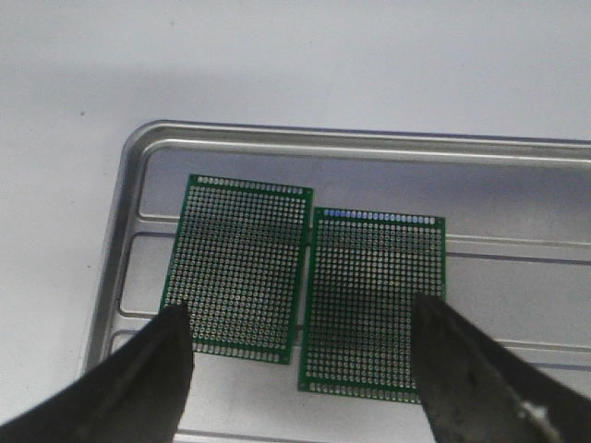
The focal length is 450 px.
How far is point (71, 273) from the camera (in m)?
0.21
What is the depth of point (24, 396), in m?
0.20
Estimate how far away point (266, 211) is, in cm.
21.5
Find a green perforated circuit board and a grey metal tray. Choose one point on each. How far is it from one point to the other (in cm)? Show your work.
Green perforated circuit board: at (374, 258), depth ~ 20.7 cm
Grey metal tray: at (513, 197), depth ~ 21.4 cm
Offset across the image ~ 7.2 cm
Depth offset = 21.4 - 20.7 = 0.7 cm
Distance = sqrt(offset across the image**2 + depth offset**2) = sqrt(7.2**2 + 0.7**2) = 7.2 cm
